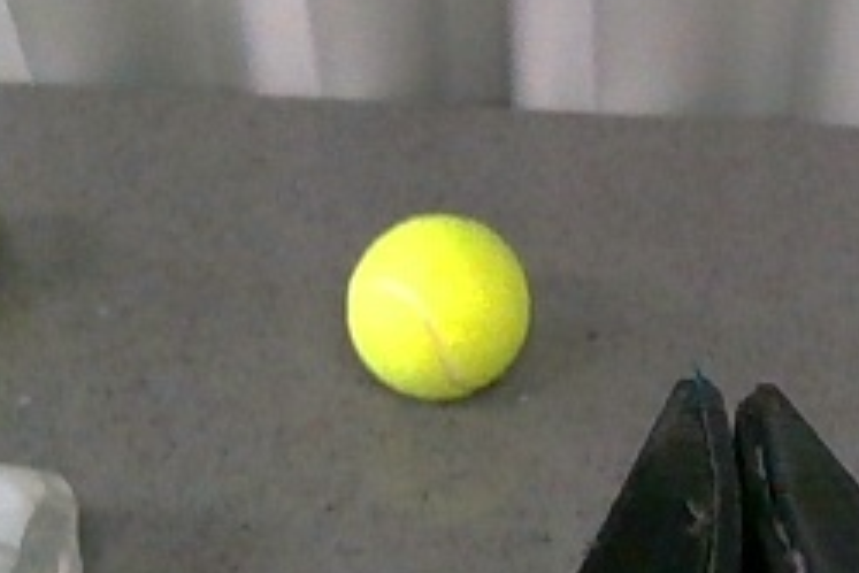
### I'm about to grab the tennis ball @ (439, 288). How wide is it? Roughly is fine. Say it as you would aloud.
three inches

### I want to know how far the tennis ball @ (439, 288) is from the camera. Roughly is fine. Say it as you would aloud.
twenty inches

